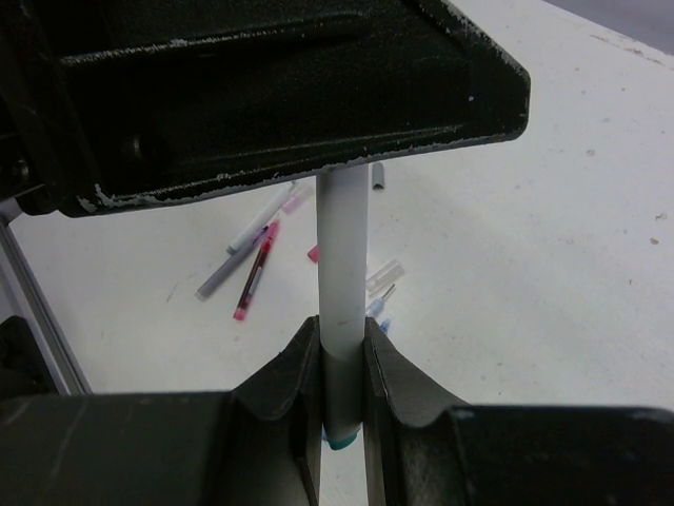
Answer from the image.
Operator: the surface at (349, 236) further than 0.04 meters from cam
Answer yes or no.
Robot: yes
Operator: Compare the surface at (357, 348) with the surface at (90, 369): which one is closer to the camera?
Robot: the surface at (357, 348)
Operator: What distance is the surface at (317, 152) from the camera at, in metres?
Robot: ~0.075 meters
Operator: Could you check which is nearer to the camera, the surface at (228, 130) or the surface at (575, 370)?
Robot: the surface at (228, 130)
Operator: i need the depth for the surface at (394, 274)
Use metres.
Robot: ~0.404 meters
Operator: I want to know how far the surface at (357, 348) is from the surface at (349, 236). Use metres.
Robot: ~0.034 meters
